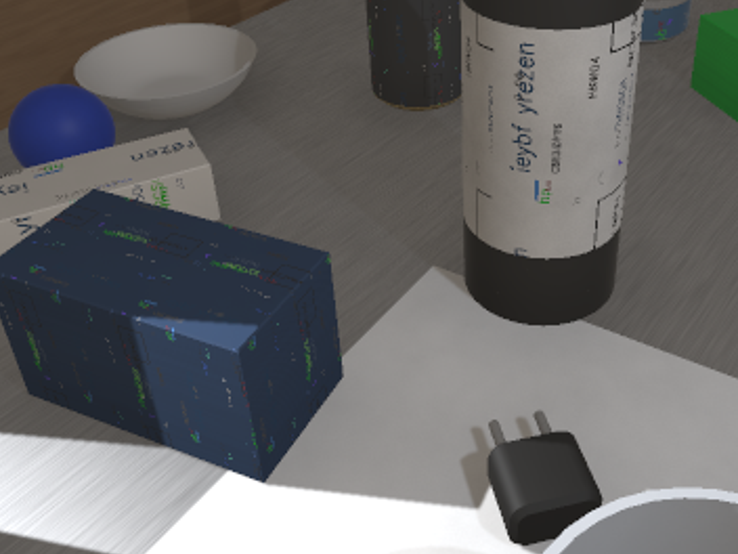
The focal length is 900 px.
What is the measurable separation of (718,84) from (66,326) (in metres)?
0.42

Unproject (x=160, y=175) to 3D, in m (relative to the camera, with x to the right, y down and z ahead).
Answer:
(-0.107, -0.054, 0.484)

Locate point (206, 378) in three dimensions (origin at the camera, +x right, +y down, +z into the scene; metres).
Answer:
(-0.058, 0.036, 0.345)

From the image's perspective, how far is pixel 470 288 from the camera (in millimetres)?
443

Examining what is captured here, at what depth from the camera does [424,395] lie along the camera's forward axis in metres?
0.40

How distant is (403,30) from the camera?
1.824ft

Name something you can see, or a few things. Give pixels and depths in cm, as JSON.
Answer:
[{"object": "charger", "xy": [539, 483], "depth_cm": 32.9}, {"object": "ball", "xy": [59, 124], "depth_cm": 51.4}]

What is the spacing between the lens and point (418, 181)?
1.734 feet

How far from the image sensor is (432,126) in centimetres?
57.7

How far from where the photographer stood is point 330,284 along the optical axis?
1.227 ft

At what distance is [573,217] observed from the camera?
1.265 feet

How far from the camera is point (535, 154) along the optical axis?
0.37 metres
